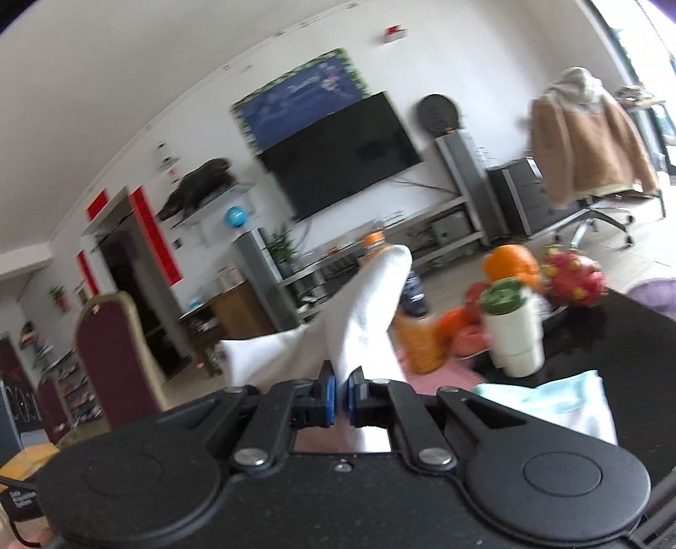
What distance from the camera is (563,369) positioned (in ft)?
1.28

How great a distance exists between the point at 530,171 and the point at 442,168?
0.71 meters

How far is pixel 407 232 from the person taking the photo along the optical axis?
249.3cm

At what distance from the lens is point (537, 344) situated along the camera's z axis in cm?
41.5

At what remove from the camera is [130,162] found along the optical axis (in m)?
2.52

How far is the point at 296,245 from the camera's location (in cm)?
259.0

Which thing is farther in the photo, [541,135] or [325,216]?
[325,216]

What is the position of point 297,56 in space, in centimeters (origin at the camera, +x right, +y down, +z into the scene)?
(-39.9, -204.2, 213.9)

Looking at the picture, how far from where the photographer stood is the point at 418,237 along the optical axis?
2.48m

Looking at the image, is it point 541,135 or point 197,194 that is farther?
point 197,194

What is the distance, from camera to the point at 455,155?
213.3cm

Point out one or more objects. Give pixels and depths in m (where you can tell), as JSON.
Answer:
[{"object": "maroon chair", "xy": [114, 351], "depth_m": 0.694}, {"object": "pale folded cloth", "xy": [558, 401], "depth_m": 0.295}, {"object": "white garment", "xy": [368, 313]}, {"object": "green lid", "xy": [503, 297], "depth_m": 0.418}]

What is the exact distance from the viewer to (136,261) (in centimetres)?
305.8

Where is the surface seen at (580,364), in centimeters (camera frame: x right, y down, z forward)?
(36.9, 11.4, 37.6)

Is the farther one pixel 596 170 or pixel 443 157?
pixel 443 157

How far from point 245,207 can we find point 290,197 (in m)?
0.43

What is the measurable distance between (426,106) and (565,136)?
1.38m

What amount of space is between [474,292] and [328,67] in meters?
2.50
